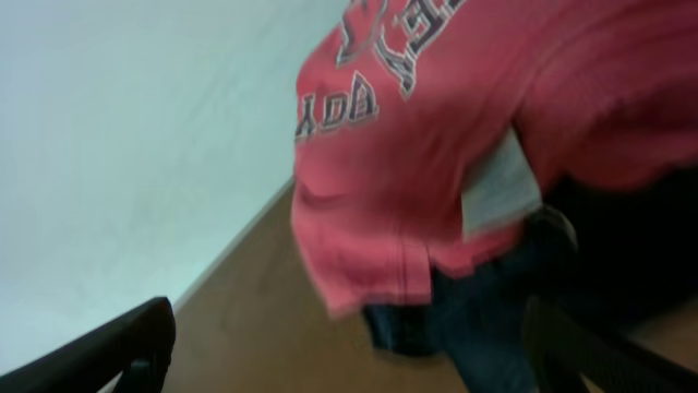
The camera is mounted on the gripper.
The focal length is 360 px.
What direction, left or right, puts the gripper in line with the red cloth at pixel (612, 110)? -> That's right.
Camera distance of the red cloth at pixel (612, 110)? Roughly is fine. -> Approximately 132 mm.
how far is the red cloth at pixel (612, 110) off the gripper line vertically in the hand cam
Roughly is fine. -> Shift 45 mm up to line up.
